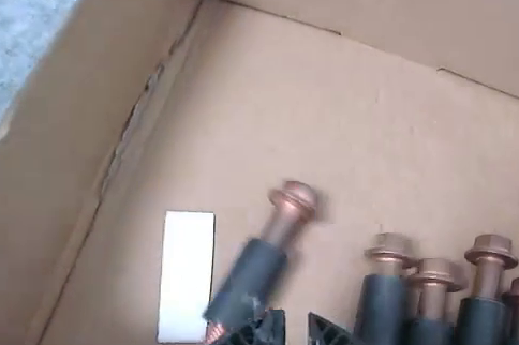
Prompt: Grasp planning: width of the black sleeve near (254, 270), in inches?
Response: About 0.7 inches

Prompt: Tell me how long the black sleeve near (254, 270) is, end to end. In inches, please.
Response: About 1.3 inches

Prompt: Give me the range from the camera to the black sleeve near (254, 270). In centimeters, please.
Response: About 17.8 centimeters

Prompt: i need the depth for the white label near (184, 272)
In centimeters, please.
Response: About 18.4 centimeters

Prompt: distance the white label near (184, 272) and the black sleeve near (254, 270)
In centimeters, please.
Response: About 2.8 centimeters

